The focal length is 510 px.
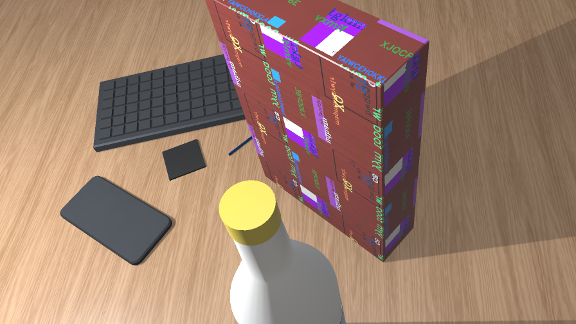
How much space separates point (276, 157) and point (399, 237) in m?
0.16

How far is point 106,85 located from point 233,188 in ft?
1.86

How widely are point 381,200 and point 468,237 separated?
160 mm

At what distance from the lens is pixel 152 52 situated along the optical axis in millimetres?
822

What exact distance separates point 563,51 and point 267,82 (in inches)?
18.12

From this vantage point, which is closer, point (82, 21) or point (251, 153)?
point (251, 153)

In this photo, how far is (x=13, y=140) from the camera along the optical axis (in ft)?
2.48

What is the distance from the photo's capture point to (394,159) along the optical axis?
16.57 inches

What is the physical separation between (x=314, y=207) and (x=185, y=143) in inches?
8.37

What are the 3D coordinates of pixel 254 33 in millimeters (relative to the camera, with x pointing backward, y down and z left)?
(-410, -103, 27)

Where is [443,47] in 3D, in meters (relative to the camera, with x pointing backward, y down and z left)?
(-0.727, -0.162, -0.220)

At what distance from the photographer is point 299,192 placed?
594 millimetres

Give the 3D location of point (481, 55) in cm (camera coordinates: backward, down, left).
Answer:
(-70.7, -14.7, -26.6)

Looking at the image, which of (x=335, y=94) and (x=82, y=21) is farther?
(x=82, y=21)

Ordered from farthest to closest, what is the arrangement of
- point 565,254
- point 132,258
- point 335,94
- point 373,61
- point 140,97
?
1. point 140,97
2. point 132,258
3. point 565,254
4. point 335,94
5. point 373,61

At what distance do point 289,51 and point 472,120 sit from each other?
13.64 inches

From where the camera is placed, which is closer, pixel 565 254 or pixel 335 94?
pixel 335 94

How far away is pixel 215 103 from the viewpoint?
2.337ft

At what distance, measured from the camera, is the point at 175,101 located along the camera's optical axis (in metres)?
0.72

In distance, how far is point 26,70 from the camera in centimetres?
84.6

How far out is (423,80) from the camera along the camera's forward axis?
382 mm

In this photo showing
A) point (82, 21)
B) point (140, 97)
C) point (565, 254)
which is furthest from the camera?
point (82, 21)

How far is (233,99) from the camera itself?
711 millimetres
